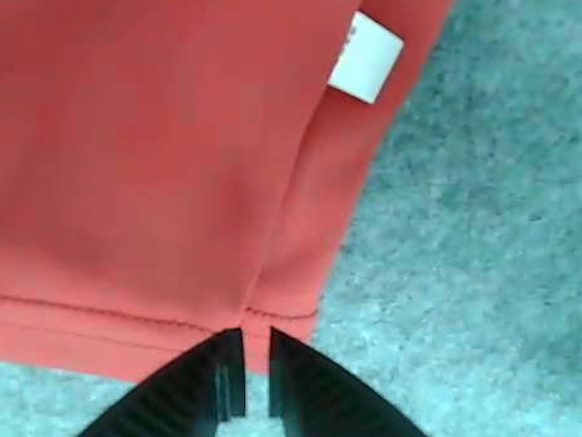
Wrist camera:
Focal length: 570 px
Of pixel (484, 430) and pixel (320, 6), is the latter farther from the camera? Answer in JSON.
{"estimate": false}

Give me the depth of the small white tag at (365, 56). [inches] A rough figure will do. Answer in JSON.
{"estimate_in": 5}

Pixel (564, 184) is how far from pixel (226, 160) in inches? A rough figure will do. Answer in JSON.
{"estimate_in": 4}

